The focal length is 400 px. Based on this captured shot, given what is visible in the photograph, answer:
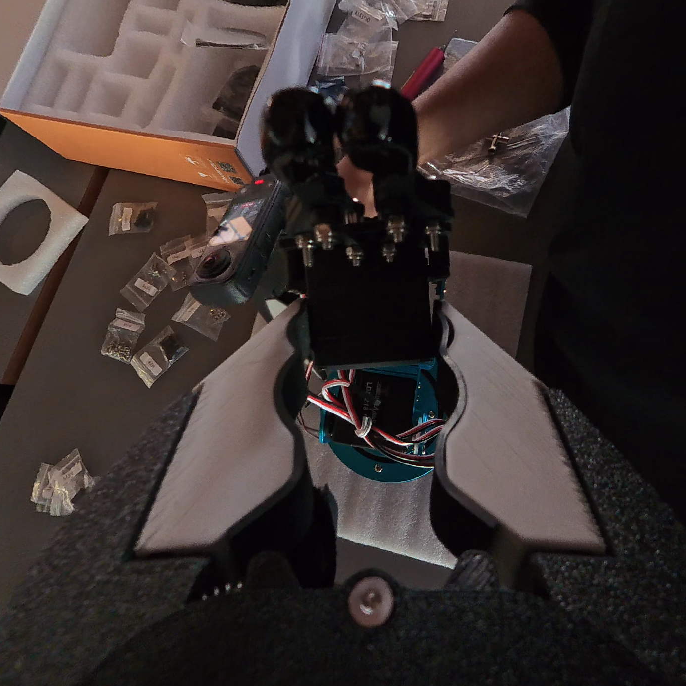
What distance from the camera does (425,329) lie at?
0.420 ft

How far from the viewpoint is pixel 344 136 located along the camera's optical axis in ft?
0.216

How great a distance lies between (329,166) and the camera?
7.7 cm

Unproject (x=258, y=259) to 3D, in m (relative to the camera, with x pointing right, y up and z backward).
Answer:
(-0.056, 0.058, -0.282)

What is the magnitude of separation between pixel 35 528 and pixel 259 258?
415 mm

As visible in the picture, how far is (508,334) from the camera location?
0.399m

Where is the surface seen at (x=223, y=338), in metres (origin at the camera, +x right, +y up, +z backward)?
(-0.131, 0.006, -0.461)

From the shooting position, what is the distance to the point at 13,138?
575 millimetres

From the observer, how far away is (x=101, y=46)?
0.509 metres

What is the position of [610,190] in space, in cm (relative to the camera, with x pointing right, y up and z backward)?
(14.0, 8.0, -19.7)

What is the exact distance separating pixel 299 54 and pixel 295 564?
542 mm

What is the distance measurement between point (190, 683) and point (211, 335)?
1.441ft

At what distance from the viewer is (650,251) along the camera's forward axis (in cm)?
18.5

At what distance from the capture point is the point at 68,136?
0.478 m

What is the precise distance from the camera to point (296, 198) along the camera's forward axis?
9.6cm
